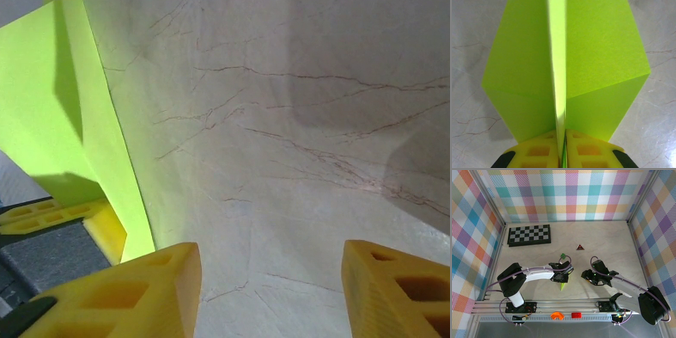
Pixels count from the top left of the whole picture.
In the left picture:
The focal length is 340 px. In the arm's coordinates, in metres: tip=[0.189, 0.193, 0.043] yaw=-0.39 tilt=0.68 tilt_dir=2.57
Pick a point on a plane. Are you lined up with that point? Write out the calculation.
Plane: at (54, 97)
Going straight down, the gripper lands at: (330, 206)
Offset right in the image: about -0.147 m
Offset up in the image: about 0.024 m
Image right, in the arm's axes = (cos(yaw), sin(yaw)) = (cos(-0.39), sin(-0.39)) = (0.925, -0.380)
Image up, in the arm's axes = (-sin(yaw), cos(yaw)) = (0.380, 0.925)
Move = offset right * image right + offset up * image up = -0.147 * (0.925, -0.380) + 0.024 * (0.380, 0.925) = (-0.127, 0.078) m
Target = tip + move = (0.189, 0.193) + (-0.127, 0.078) = (0.062, 0.271) m
Length of the move = sqrt((-0.127)^2 + 0.078^2) = 0.149 m
Lined up (within 0.02 m)? 0.149 >= 0.02, so no
